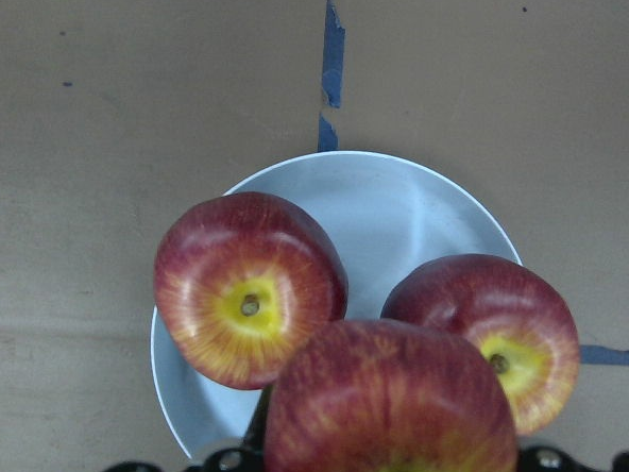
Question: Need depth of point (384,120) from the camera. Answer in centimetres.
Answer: 24.3 cm

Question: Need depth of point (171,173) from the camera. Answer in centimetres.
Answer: 24.3 cm

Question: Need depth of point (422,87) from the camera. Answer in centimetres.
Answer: 24.3 cm

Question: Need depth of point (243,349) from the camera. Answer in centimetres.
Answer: 17.8 cm

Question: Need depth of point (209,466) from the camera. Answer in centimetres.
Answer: 11.0 cm

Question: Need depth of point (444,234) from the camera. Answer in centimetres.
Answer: 24.3 cm

